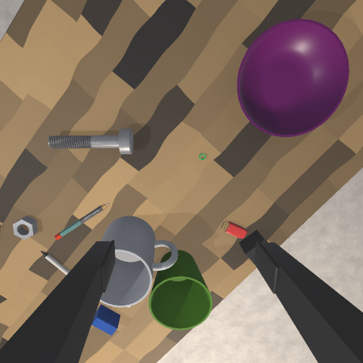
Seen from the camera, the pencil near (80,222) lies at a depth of 0.423 m.
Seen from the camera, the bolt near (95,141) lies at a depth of 0.371 m.
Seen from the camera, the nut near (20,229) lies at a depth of 0.422 m.
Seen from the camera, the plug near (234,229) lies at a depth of 0.440 m.
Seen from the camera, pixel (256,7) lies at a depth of 0.365 m.
